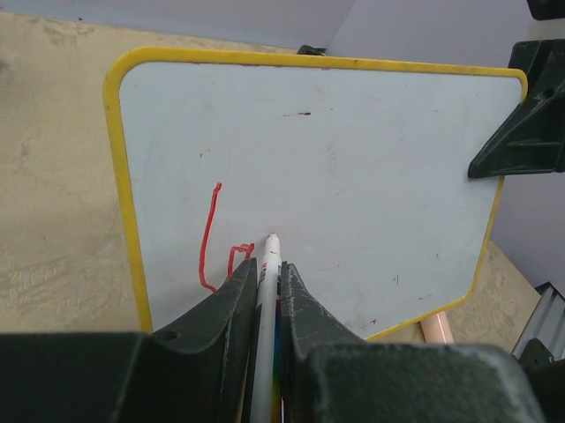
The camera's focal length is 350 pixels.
Question: How far is the white marker at pixel (x=267, y=304) from the point at (x=535, y=212)? Reply in plain English.
Answer: Somewhere around 71.4 cm.

Question: What's the distance to the white marker at pixel (x=267, y=304) from the camera position? Reply in plain English.
Answer: It's roughly 12.0 cm from the lens.

Question: What's the distance to the point at (x=372, y=211) from the camera position? Reply in plain English.
Answer: It's roughly 23.7 cm from the lens.

Question: Give the depth of the point at (x=4, y=145) relative to the camera. Reply in plain English.
Answer: Roughly 32.3 cm from the viewpoint.

Question: Distance of the point at (x=114, y=25) from the lens? Reply in plain English.
Answer: About 52.6 cm from the camera.

